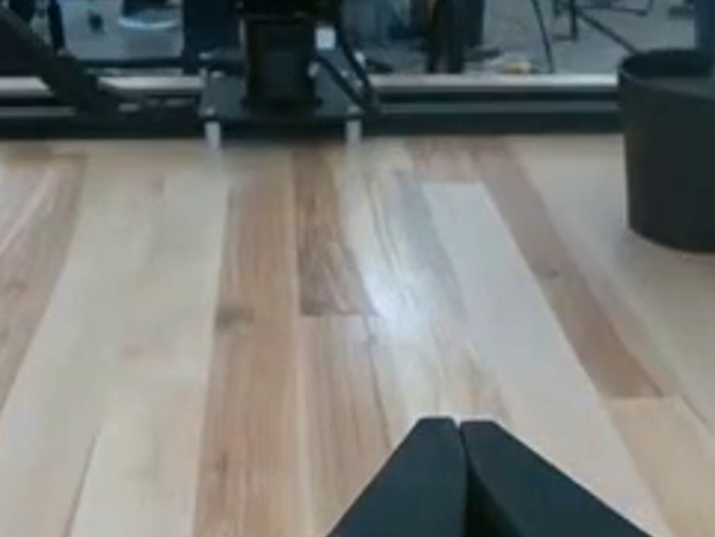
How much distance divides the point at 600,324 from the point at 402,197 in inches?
7.65

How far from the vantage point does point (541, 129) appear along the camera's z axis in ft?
2.536

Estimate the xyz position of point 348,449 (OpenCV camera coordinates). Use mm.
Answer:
(-4, 75, 394)

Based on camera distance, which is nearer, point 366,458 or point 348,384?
point 366,458

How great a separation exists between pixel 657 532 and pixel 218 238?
32.2 centimetres

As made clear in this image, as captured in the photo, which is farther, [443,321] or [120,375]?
[443,321]

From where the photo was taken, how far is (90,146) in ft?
2.388

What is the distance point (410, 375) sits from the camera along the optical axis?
0.446 metres

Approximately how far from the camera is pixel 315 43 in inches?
29.23

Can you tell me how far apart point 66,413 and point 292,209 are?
245mm

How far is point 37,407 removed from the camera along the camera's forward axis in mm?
417

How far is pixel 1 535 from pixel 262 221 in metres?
0.296

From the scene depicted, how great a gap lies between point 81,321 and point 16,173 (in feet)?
0.765

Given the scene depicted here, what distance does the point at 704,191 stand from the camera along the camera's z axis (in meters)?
0.549

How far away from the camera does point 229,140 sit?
739 mm

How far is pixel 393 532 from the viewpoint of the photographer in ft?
0.245

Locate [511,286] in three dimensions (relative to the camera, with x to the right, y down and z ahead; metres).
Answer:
(0.085, 0.010, 0.529)

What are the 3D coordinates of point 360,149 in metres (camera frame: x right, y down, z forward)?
(0.002, -0.089, 0.729)

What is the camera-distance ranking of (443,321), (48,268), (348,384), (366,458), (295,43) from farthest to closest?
(295,43) > (48,268) > (443,321) > (348,384) > (366,458)

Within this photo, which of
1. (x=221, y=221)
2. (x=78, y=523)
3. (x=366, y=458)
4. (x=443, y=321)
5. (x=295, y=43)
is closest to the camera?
(x=78, y=523)

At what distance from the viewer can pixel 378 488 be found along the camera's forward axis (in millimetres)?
85

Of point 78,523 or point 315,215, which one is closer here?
point 78,523

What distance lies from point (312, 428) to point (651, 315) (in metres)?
0.200
